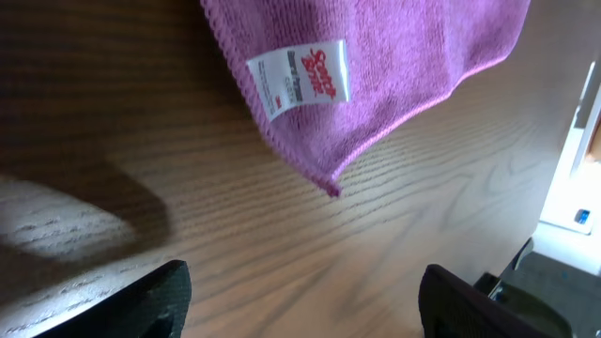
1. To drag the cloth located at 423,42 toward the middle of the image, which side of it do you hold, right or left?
left
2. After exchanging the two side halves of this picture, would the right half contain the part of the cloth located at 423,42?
no
